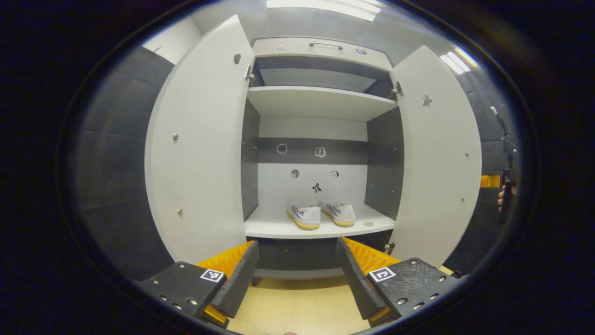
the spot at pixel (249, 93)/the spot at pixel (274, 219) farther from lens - The spot at pixel (274, 219)
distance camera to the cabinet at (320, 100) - 0.464 m
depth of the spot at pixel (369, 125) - 0.637 m
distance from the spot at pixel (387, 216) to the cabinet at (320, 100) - 0.569 m
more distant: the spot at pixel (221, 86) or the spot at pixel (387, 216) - The spot at pixel (387, 216)
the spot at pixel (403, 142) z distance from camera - 0.402 m
